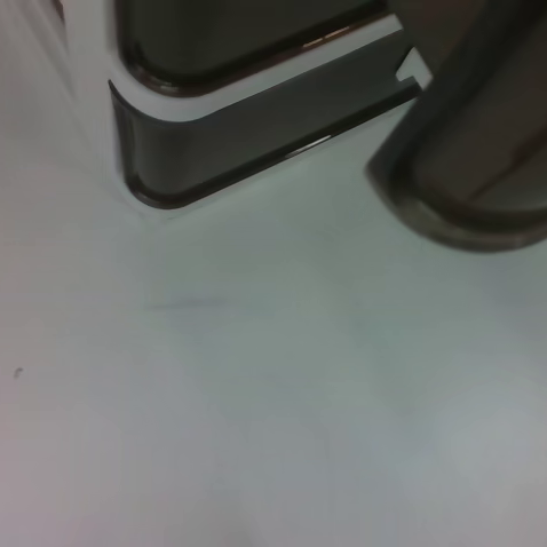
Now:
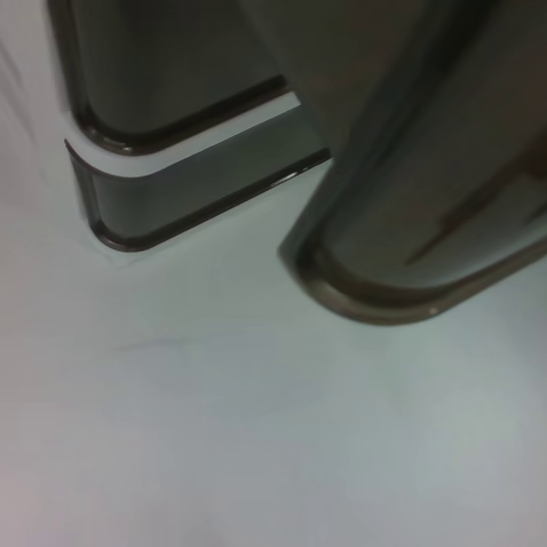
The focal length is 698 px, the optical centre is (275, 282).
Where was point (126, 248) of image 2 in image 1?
[161, 205]
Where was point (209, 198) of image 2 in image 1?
[249, 154]
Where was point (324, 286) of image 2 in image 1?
[416, 204]
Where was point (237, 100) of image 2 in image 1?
[289, 42]
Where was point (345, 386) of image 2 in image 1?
[380, 353]
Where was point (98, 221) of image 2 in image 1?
[134, 175]
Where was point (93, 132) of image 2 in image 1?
[139, 70]
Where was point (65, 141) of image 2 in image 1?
[109, 82]
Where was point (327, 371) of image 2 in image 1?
[363, 337]
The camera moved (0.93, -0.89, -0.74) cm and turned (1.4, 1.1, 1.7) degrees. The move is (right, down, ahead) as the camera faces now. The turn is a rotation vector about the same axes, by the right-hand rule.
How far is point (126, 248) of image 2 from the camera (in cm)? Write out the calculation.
Same point in image 1: (161, 205)
Lens distortion: small
Corrected for the turn = (161, 205) rotated by (-1.4, -1.1, -1.7) degrees = (145, 226)
Disparity in y = 226 − 248 = -22 px
Pixels from centre = 226 − 282 = -56 px
Depth = (focal length × move down − pixels from centre × move ahead) / disparity = (698 × (-0.89) − (-56) × (-0.74)) / (-22) = (-621.22 − 41.44) / (-22) = -662.66 / (-22) = 30.1 cm
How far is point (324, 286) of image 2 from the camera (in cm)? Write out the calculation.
Same point in image 1: (416, 204)
Lens distortion: small
Corrected for the turn = (416, 204) rotated by (-1.4, -1.1, -1.7) degrees = (400, 218)
Disparity in x = 400 − 324 = 76 px
Pixels from centre = 400 − 275 = 125 px
Depth = (focal length × move right − pixels from centre × move ahead) / disparity = (698 × 0.93 − 125 × (-0.74)) / 76 = (649.14 − (-92.5)) / 76 = 741.64 / 76 = 9.8 cm
